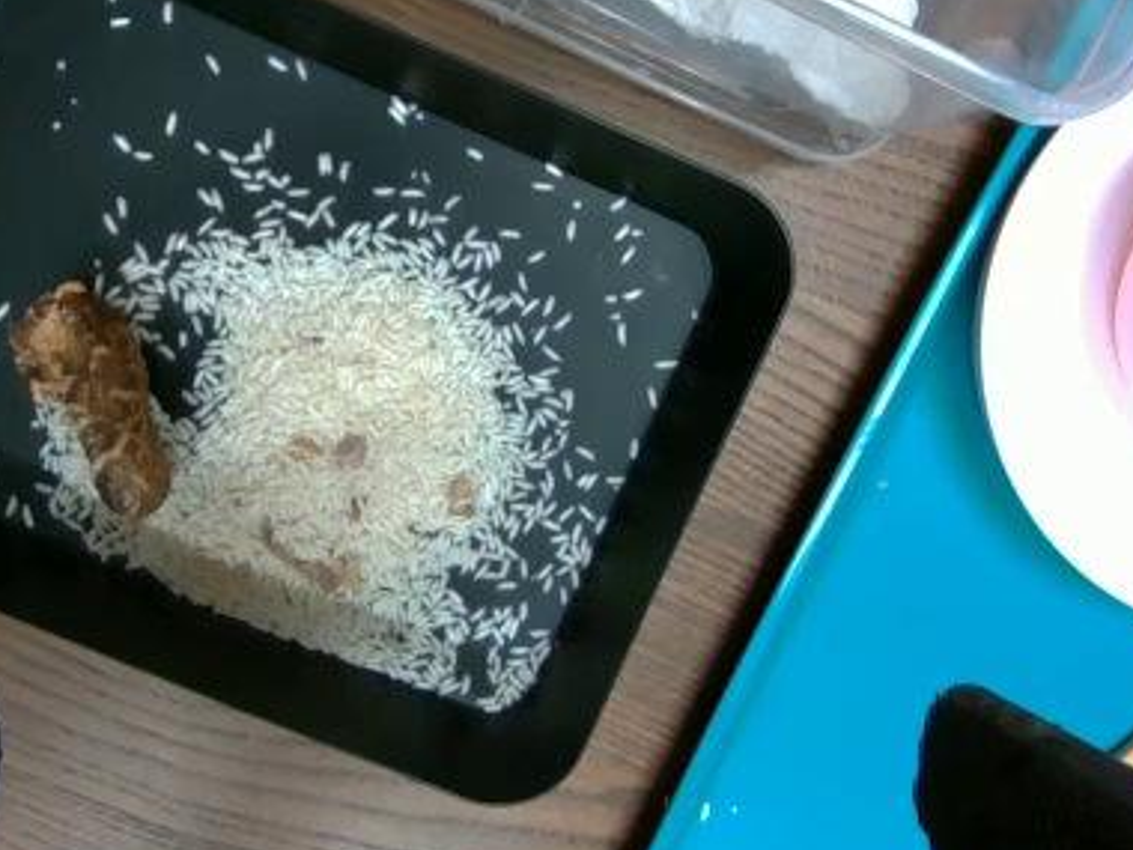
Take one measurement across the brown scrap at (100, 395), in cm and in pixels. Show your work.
Actual size ≈ 6.6 cm
Endpoints: (46, 297), (160, 503)
Size in the image = √((160 - 46)² + (503 - 297)²) = 235 px
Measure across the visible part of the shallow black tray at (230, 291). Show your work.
Actual size ≈ 19.7 cm
Endpoints: (87, 643), (344, 14)
Size in the image = √((344 - 87)² + (643 - 14)²) = 679 px
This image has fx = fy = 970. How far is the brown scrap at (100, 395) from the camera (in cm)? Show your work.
Depth = focal length × actual size / size in the image = 970 × 6.6 / 235 = 27.2 cm
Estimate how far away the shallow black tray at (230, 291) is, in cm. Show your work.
Depth = focal length × actual size / size in the image = 970 × 19.7 / 679 = 28.1 cm
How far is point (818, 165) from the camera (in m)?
0.297
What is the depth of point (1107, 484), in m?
0.297
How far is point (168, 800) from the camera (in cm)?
31.1
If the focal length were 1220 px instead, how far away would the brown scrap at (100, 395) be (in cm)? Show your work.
Depth = focal length × actual size / size in the image = 1220 × 6.6 / 235 = 34.3 cm
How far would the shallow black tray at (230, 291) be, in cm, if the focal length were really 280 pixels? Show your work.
Depth = focal length × actual size / size in the image = 280 × 19.7 / 679 = 8.1 cm
